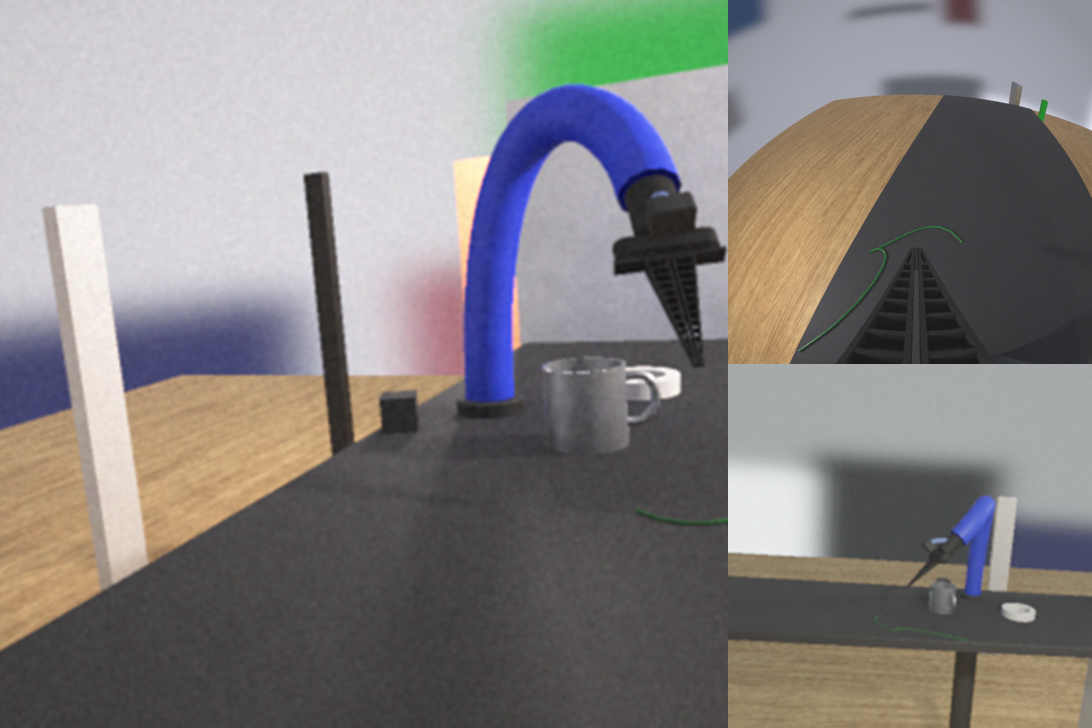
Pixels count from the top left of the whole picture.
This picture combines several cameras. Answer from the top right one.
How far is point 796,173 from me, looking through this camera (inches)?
It's roughly 73.5 inches from the lens.
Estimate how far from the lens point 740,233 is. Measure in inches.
Estimated at 45.4 inches.
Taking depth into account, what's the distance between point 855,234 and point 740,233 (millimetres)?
Best guess: 1559 millimetres.
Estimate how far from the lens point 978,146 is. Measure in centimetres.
Depth: 42.1 centimetres.
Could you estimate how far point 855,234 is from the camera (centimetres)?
Maybe 118.4 centimetres.
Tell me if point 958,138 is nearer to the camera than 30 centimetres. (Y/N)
N
